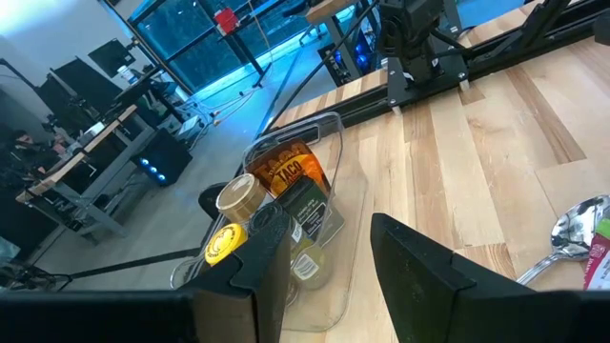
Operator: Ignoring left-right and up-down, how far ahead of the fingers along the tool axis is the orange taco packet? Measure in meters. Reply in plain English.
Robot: Approximately 0.291 meters.
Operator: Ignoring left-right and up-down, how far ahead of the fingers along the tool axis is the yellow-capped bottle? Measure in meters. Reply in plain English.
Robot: Approximately 0.172 meters.
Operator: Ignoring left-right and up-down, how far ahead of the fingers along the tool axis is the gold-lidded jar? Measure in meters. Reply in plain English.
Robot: Approximately 0.241 meters.
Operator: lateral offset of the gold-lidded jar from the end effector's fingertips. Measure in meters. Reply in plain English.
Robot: 0.092 meters to the left.
